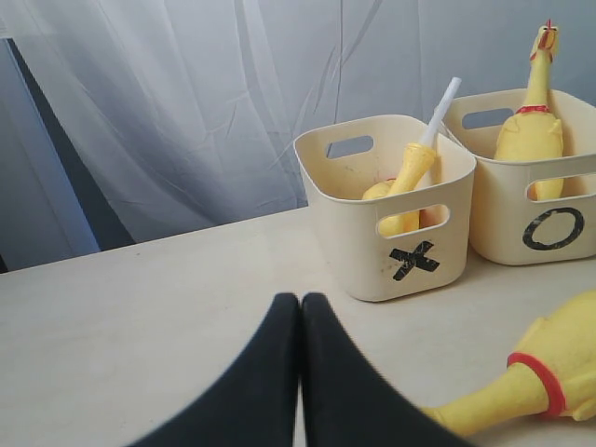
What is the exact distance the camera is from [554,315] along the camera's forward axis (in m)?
0.411

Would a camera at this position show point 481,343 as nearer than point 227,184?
Yes

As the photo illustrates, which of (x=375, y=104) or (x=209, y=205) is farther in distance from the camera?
(x=209, y=205)

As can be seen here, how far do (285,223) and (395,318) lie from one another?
27.8cm

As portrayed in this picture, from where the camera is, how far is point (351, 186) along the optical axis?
2.342ft

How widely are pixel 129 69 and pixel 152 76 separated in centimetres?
4.1

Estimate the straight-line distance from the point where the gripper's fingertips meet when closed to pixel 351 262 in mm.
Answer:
403

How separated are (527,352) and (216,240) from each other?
475 millimetres

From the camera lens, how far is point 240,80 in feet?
2.709

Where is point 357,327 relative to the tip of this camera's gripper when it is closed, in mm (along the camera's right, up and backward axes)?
(66, -107, -393)

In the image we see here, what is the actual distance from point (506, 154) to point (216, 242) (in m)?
0.434

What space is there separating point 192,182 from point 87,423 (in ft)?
1.865

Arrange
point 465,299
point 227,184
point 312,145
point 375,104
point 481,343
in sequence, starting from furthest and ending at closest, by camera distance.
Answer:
point 227,184 → point 375,104 → point 312,145 → point 465,299 → point 481,343

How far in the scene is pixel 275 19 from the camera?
2.545ft

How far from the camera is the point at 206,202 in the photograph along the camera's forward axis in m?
0.997

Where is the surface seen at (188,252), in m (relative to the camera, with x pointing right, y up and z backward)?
(-0.167, -0.077, -0.709)

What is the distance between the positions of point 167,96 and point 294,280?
45.7 cm

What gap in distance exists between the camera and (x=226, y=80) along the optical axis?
2.714 feet

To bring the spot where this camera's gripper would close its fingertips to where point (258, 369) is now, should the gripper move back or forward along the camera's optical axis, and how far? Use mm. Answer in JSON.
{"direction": "back", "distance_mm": 40}

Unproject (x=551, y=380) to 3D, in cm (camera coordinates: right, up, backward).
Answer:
(19.7, -13.7, -35.8)

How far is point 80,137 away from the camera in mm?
935

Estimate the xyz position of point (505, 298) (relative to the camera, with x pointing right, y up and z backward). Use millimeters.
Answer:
(233, -107, -518)

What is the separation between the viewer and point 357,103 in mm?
861

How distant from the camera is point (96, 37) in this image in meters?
0.811

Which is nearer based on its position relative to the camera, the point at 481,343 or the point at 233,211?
the point at 481,343

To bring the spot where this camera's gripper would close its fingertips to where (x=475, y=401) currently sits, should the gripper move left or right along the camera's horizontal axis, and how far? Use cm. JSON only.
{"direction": "right", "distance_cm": 13.8}

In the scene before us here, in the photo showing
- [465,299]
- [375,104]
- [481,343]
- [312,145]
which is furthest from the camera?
[375,104]
